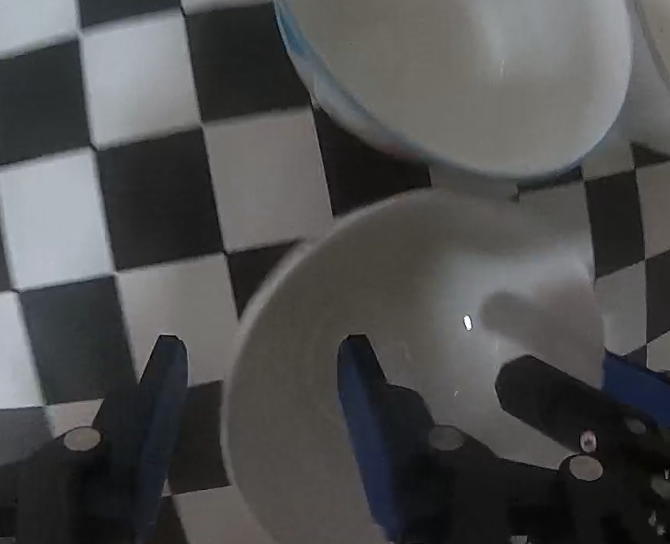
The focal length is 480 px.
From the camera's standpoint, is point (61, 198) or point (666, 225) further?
point (666, 225)

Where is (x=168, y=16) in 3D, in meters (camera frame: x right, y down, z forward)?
(-0.061, -0.097, 0.156)

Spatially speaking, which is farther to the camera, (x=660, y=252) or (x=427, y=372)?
(x=660, y=252)

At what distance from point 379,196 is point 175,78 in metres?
0.090

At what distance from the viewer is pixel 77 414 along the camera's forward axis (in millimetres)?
162

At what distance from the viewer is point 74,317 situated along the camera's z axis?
0.159 meters

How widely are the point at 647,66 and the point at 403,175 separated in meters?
0.118

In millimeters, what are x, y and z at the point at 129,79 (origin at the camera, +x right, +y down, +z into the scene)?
(-75, -71, 155)

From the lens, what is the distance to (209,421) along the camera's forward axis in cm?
17.5

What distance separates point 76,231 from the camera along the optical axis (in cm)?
15.6

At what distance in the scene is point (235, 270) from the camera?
0.172 metres

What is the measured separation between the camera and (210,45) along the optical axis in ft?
0.529

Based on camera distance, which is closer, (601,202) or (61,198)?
(61,198)

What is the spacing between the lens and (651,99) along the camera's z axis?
0.563 ft

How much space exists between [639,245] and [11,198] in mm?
296

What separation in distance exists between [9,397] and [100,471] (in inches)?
4.74

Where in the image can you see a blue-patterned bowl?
(444, 2)

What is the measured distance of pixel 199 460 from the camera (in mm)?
176

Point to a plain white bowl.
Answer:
[381, 339]
